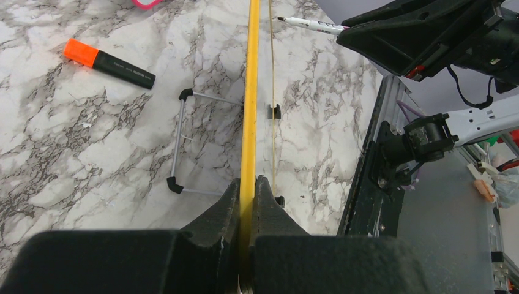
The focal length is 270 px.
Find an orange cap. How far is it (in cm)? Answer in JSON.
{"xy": [78, 51], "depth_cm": 32.1}
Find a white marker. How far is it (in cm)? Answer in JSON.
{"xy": [321, 27], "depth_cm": 28.0}
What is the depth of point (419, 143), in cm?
52.1
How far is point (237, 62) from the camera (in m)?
0.48
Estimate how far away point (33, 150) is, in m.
0.28
